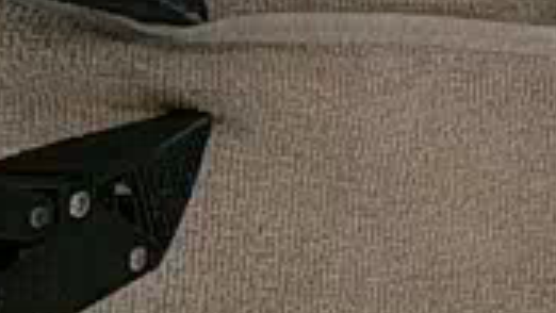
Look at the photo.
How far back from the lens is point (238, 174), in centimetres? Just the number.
21.3
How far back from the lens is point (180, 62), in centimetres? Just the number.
20.6
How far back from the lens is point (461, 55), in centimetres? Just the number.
21.0
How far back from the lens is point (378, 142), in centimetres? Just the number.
21.3
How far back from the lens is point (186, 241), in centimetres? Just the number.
21.4
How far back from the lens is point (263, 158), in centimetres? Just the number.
21.3
